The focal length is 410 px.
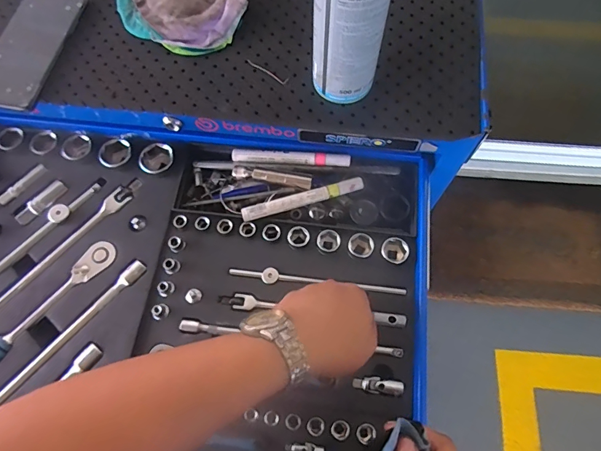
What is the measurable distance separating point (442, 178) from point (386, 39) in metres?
0.172

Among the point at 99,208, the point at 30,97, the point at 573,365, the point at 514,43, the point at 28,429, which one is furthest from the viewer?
the point at 514,43

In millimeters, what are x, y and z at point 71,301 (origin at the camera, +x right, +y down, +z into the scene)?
(-253, 84, 448)

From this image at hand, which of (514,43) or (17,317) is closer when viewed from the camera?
(17,317)

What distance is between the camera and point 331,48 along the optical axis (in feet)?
1.203

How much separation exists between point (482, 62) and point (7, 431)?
1.697 ft

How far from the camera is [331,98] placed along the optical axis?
0.429 m

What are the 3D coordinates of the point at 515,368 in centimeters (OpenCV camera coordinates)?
(64.2, 42.6, 121.0)

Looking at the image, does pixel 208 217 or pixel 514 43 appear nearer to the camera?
pixel 208 217

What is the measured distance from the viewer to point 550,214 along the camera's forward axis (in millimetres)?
1369

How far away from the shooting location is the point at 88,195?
0.490 m

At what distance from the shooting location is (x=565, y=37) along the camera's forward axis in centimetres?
153.3

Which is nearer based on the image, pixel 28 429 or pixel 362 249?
pixel 28 429

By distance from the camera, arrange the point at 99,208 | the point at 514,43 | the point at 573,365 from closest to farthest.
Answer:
1. the point at 99,208
2. the point at 573,365
3. the point at 514,43

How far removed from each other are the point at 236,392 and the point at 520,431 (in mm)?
1169

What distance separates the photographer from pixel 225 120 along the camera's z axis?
1.476 ft

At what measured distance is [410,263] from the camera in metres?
0.445

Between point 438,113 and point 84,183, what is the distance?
41.7 cm

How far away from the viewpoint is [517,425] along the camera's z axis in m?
1.150

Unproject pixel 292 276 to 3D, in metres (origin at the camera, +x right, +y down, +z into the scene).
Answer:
(-0.009, 0.057, 0.454)

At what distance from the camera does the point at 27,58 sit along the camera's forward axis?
1.488 ft

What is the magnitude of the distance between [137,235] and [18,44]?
25.4 cm

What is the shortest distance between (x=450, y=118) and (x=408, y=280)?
17.7 centimetres
